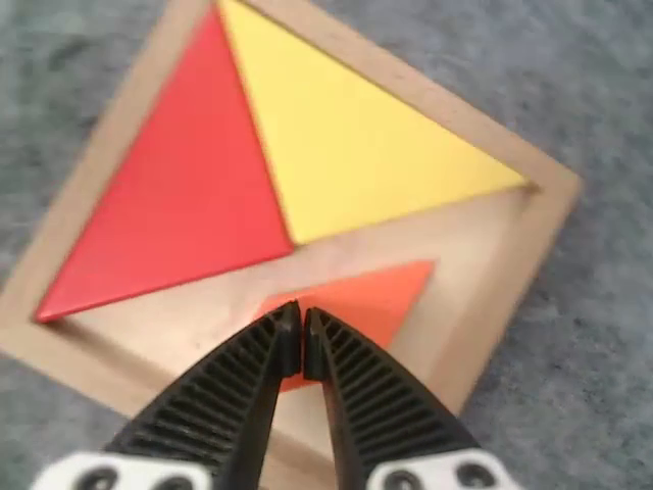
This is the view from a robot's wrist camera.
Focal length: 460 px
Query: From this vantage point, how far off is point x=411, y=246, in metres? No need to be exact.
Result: 0.14
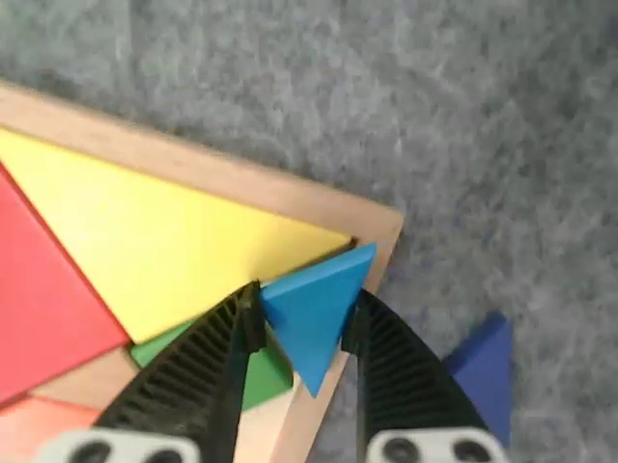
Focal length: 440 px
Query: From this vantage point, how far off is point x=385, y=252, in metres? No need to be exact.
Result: 0.13
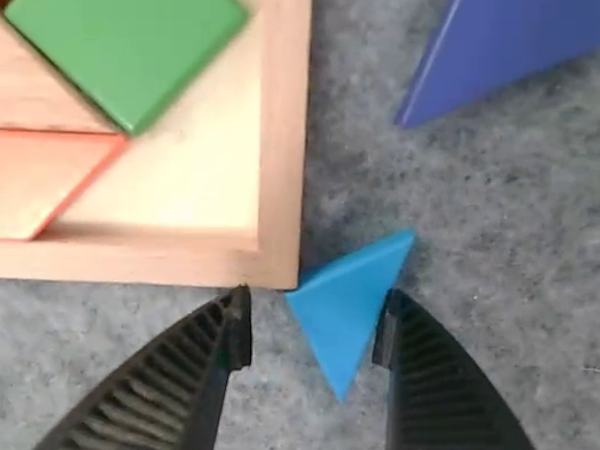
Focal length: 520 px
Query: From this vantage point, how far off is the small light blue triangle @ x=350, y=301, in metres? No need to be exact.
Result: 0.13
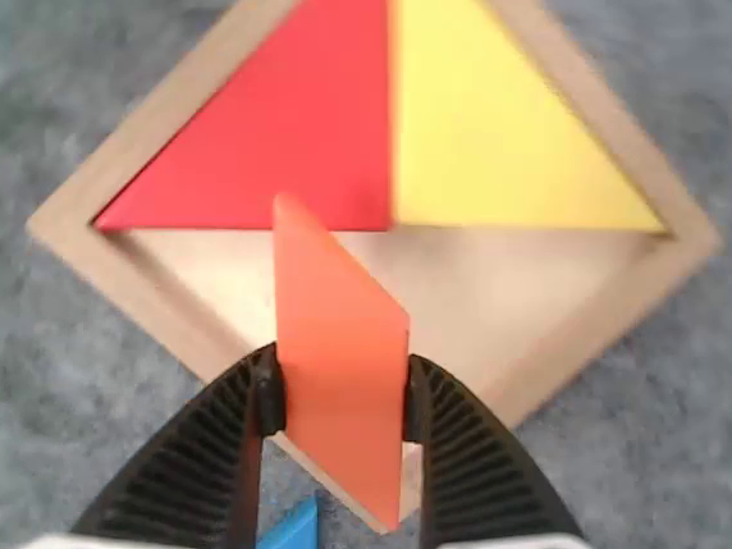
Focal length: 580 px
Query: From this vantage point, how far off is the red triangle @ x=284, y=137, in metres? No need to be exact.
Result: 0.14
